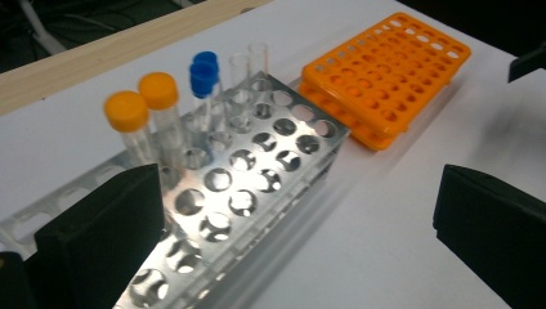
Farther one, the point at x=501, y=86 or the point at x=196, y=195? the point at x=501, y=86
How far is it from the rack at pixel x=258, y=168 over to the point at x=501, y=86? 44.5 cm
How far apart, point to point, are the point at x=85, y=21 and the point at x=443, y=77? 175.5 cm
